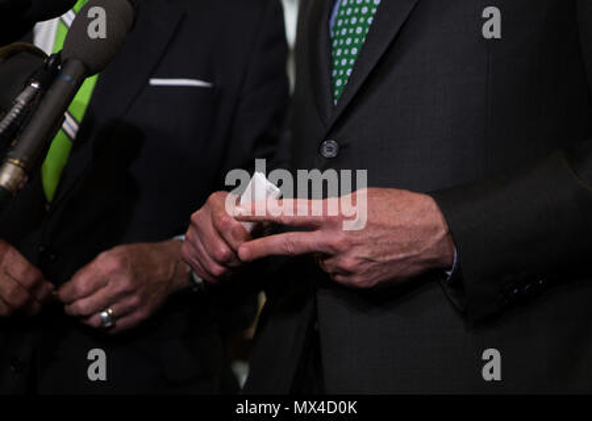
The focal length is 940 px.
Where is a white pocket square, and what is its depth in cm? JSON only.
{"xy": [180, 83], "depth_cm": 126.7}
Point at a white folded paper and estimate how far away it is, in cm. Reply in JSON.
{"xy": [258, 194], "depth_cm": 95.9}
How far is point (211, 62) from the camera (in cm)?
130.0
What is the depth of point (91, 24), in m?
0.812
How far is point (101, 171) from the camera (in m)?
1.213
